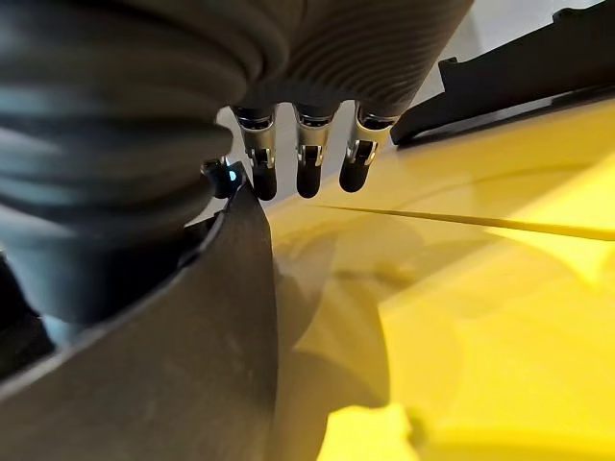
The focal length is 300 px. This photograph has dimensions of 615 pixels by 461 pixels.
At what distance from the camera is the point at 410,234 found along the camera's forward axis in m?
0.17

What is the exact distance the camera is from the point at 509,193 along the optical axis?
0.503ft

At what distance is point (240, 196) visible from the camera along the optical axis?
4.30 inches

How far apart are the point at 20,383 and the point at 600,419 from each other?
0.11 metres

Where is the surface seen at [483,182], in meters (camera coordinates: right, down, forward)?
(0.110, -0.036, 0.175)

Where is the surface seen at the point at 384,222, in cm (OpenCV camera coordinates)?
(5.9, -1.5, 19.5)

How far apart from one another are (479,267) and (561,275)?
2.5 centimetres

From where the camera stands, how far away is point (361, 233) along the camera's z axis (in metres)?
0.20

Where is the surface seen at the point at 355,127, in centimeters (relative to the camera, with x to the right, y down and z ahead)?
(2.6, -4.9, 12.7)

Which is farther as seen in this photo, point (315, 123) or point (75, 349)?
point (315, 123)

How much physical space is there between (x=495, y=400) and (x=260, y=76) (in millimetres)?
99

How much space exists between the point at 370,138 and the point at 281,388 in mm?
106

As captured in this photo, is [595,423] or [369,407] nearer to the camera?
[595,423]

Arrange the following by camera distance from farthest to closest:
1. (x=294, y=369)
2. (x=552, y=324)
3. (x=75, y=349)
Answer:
(x=294, y=369), (x=552, y=324), (x=75, y=349)

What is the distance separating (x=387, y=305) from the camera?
0.13 metres

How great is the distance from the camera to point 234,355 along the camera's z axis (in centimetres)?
7.7

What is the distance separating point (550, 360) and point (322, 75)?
9.5 cm

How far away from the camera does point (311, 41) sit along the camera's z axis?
0.07 metres

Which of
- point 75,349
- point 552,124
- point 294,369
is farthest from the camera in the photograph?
point 552,124

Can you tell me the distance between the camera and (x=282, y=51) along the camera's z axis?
2.42 inches

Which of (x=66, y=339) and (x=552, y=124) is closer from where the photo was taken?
(x=66, y=339)

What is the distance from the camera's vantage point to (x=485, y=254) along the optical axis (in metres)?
0.12
